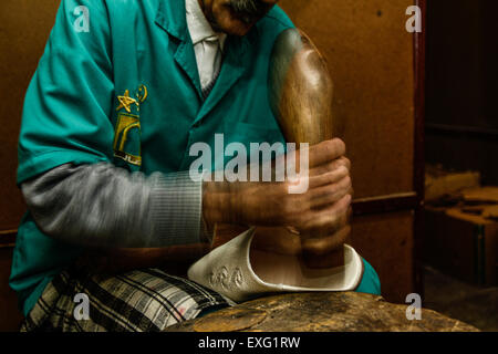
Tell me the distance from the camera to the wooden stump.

It's roughly 0.896 m from the lens.

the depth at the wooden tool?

Approximately 0.992 m.

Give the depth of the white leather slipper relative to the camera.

Looks like 0.991 m.

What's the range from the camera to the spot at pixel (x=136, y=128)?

I'd say 1.021 m.

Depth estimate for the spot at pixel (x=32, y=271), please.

About 1.084 m.

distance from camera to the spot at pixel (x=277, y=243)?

Its depth is about 1.001 m.

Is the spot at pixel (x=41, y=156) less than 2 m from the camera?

yes

